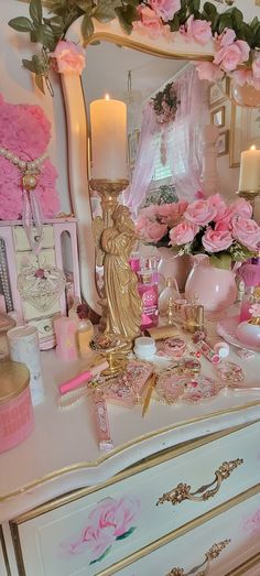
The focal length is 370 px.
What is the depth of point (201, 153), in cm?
88.5
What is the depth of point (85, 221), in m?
0.760
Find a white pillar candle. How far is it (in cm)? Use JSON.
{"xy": [108, 139], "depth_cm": 65.6}
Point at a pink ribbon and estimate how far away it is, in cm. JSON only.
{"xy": [32, 220], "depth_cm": 68.2}
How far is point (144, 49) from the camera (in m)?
0.746
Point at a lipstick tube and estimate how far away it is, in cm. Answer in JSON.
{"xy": [101, 422], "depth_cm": 53.6}
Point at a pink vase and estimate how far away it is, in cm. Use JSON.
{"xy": [210, 285], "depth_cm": 86.9}
